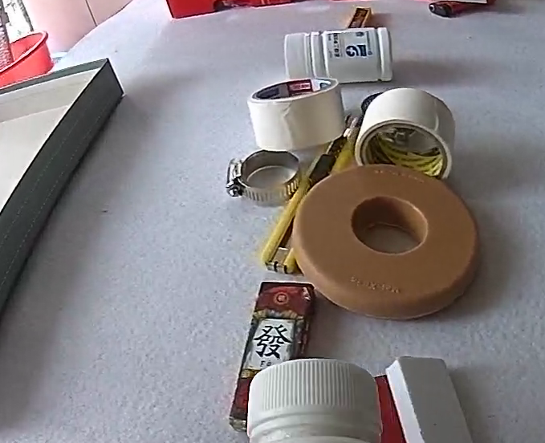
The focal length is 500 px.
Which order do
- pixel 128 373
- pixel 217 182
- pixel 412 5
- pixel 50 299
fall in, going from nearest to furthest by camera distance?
pixel 128 373 < pixel 50 299 < pixel 217 182 < pixel 412 5

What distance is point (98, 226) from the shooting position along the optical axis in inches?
11.00

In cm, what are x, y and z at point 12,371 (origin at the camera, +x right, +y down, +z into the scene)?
(-13.6, 6.9, 22.1)

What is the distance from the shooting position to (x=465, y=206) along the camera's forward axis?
0.218 m

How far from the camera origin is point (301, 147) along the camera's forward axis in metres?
0.264

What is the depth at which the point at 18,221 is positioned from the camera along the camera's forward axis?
26.0 cm

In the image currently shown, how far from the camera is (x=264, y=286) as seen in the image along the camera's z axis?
0.213 metres

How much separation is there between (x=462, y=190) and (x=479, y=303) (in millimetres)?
71

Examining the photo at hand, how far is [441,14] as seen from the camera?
0.398 metres

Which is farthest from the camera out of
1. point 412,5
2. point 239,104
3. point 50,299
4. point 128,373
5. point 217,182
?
point 412,5

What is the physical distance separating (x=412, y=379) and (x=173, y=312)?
0.378 feet

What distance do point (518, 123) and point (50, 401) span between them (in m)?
0.305

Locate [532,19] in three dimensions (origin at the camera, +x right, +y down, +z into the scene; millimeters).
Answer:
(226, -200, 385)

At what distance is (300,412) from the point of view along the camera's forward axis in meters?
0.095

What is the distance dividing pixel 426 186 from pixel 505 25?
0.255m

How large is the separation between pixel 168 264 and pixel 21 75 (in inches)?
58.52

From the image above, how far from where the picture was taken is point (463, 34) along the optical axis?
0.370 meters

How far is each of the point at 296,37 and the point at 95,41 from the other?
284mm

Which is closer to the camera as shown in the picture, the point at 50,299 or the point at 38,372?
the point at 38,372

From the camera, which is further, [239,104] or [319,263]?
[239,104]

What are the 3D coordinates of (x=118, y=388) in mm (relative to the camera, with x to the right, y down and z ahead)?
(-70, 71, 204)

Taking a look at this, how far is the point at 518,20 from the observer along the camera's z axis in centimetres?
38.5
